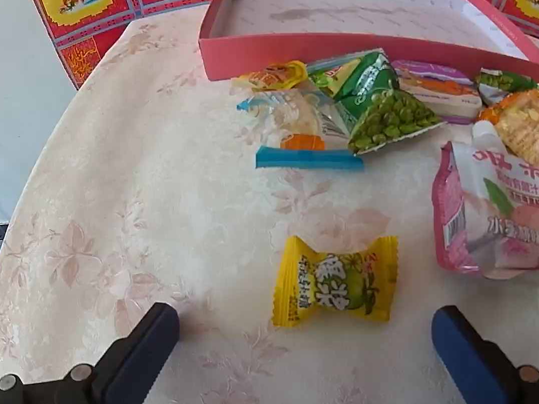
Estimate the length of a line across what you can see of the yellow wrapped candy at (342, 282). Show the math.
Physical span ≈ 4.6 cm
Endpoints: (276, 282), (397, 282)
Span in pixels = 397 - 276 = 121 px
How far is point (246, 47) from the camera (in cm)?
16.7
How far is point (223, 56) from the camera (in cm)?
17.0
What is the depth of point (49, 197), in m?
0.140
